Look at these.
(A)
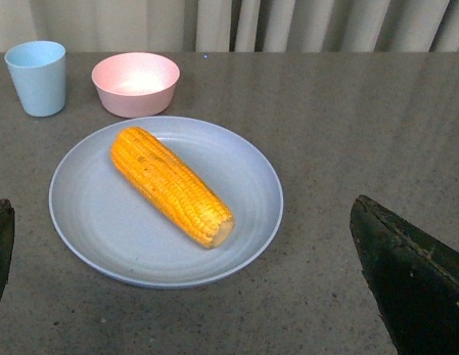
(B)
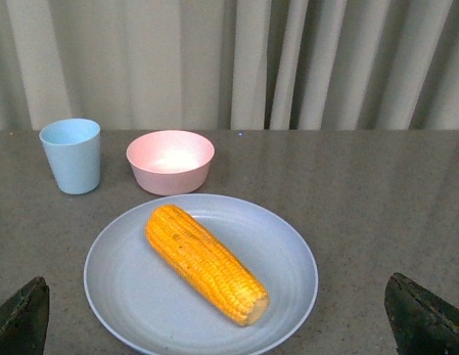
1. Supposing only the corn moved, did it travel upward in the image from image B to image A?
yes
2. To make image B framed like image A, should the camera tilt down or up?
down
